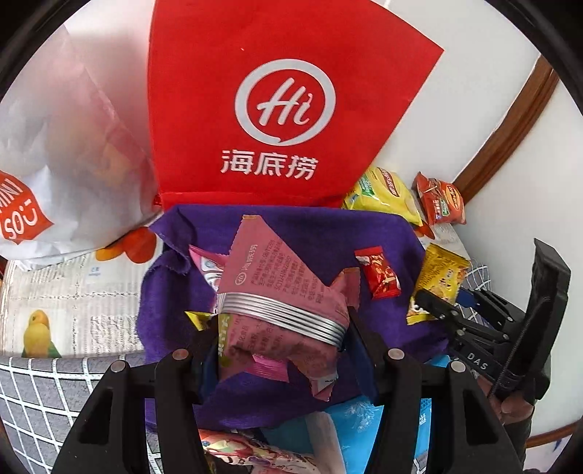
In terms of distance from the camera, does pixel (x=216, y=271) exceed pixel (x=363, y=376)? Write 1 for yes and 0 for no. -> 1
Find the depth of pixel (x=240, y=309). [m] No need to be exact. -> 0.08
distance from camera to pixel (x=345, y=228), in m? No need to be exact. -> 0.29
